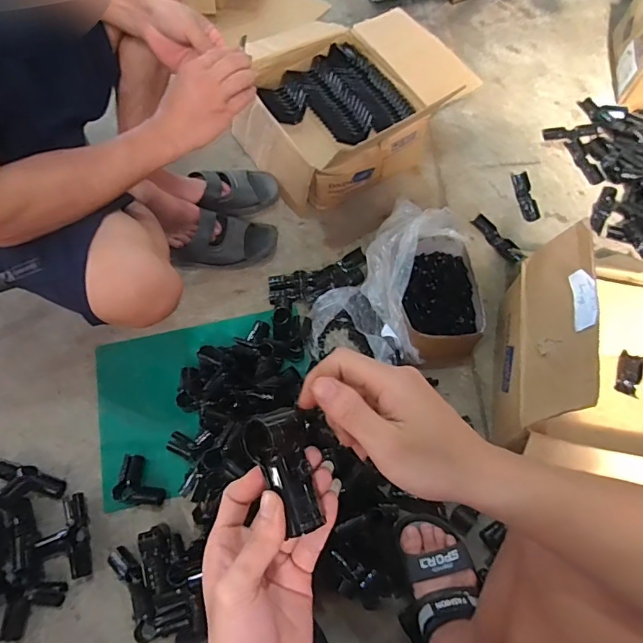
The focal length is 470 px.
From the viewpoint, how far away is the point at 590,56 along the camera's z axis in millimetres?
1230

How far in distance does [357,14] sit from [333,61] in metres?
0.32

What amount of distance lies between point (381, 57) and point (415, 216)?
0.41 m

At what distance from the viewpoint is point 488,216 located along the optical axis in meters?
1.05

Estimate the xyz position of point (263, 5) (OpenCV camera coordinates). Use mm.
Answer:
(-163, -839, 1311)

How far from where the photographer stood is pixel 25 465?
2.575 ft

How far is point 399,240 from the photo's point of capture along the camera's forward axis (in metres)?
0.87

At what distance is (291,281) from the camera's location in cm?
96.0

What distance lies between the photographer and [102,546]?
0.74 metres

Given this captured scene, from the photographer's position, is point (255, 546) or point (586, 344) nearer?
point (255, 546)

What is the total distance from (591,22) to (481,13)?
10.86 inches

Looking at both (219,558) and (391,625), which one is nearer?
(219,558)

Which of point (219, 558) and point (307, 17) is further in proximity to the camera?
point (307, 17)

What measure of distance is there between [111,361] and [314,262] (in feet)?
1.48

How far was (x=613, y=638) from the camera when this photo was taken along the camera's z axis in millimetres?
335

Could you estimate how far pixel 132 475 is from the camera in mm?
780

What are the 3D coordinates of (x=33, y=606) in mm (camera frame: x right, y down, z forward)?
(-452, 447, 689)

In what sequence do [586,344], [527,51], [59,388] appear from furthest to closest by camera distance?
[527,51]
[59,388]
[586,344]

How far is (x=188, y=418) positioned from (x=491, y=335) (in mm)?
593

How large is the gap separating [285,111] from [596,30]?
0.86 metres

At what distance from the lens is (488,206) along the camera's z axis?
1.06m

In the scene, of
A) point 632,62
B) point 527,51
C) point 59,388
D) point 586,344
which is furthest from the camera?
point 527,51

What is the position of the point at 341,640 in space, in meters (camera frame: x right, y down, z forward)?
(0.028, 0.495, 0.703)
